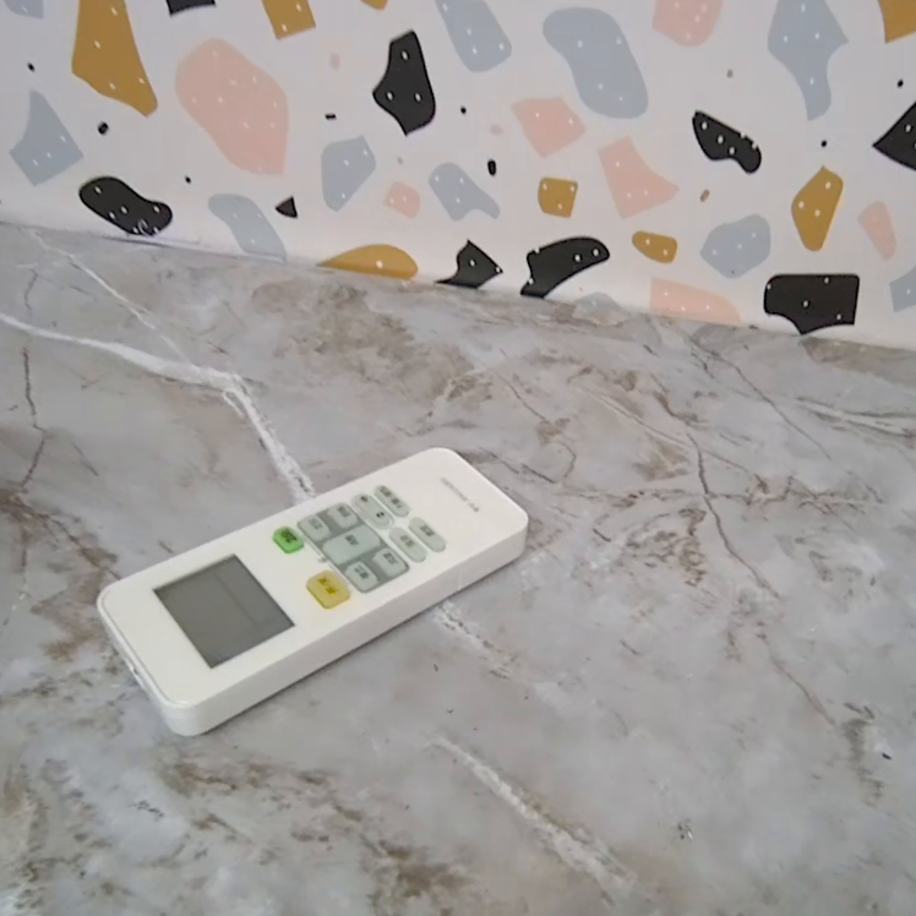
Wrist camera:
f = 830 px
Lengthwise, the remote control at (227,621) comes in at around 12.8 cm.
The distance between the lens and the remote control at (227,621) is 24.1 cm.
